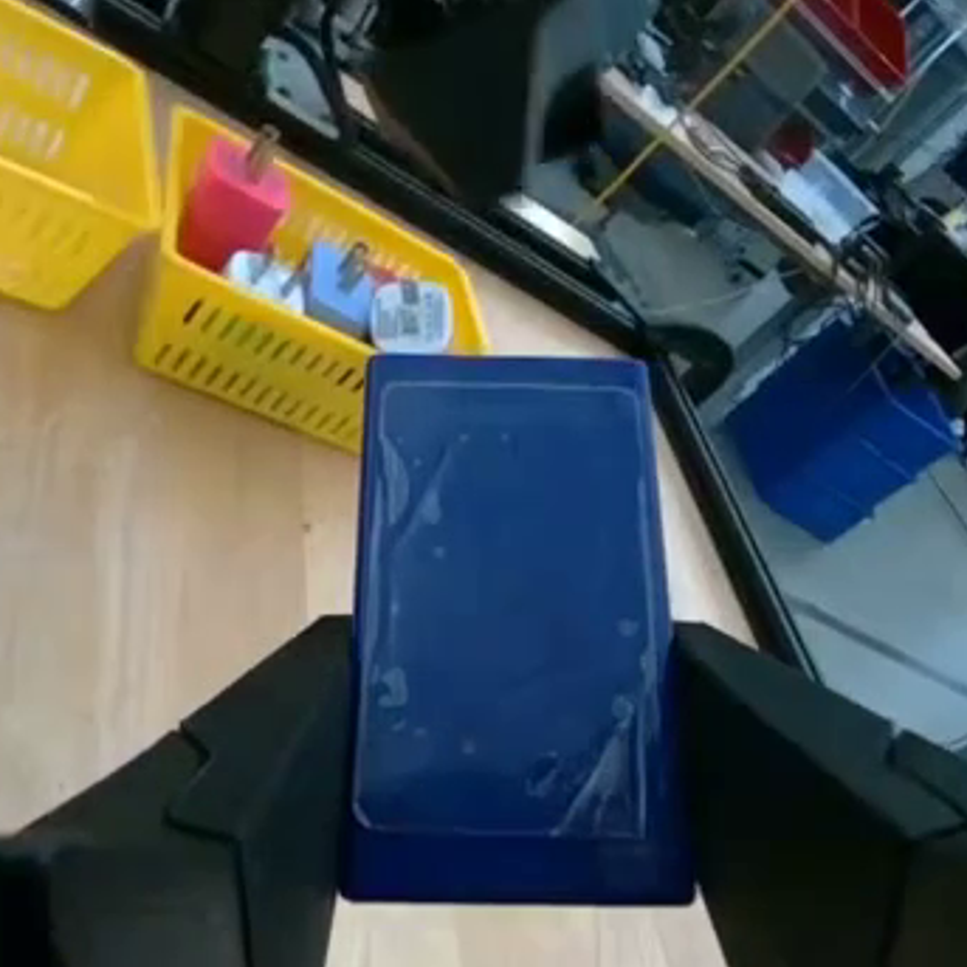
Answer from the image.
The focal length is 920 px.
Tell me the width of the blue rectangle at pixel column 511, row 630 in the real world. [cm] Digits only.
3.3
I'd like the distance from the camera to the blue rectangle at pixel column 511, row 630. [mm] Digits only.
94
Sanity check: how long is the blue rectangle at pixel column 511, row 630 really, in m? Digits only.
0.058
